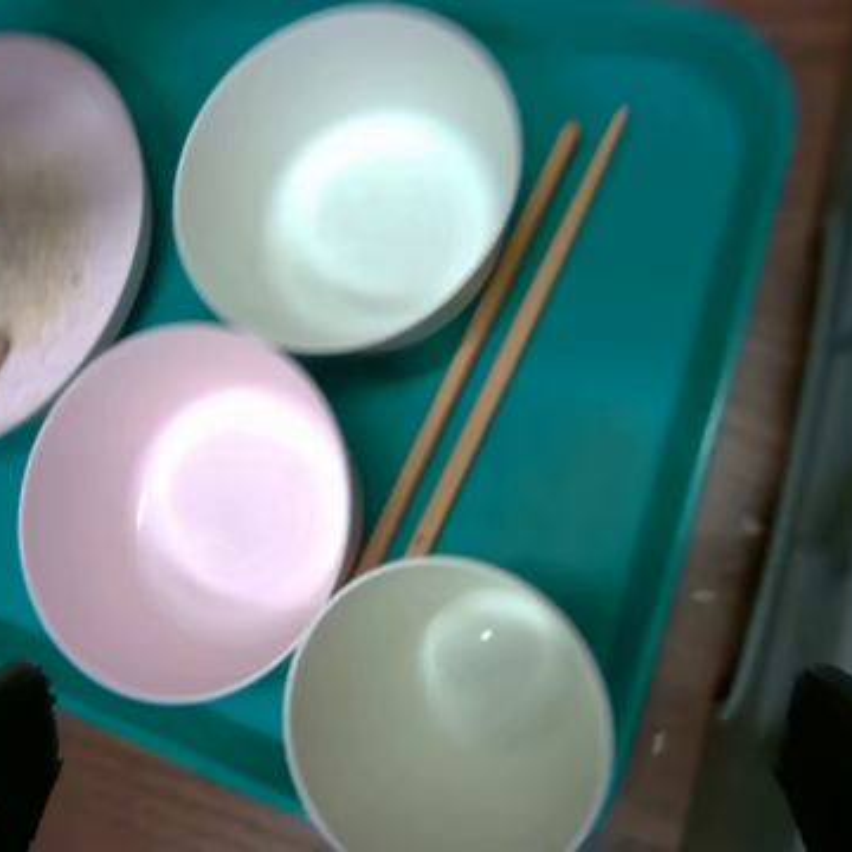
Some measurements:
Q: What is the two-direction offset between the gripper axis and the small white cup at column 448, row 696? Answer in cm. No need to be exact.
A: 1 cm to the right / 11 cm down
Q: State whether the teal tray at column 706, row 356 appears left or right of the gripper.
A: right
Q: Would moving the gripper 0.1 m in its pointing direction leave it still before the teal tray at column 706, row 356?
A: yes
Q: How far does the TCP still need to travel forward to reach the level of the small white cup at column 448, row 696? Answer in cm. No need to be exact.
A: 12 cm
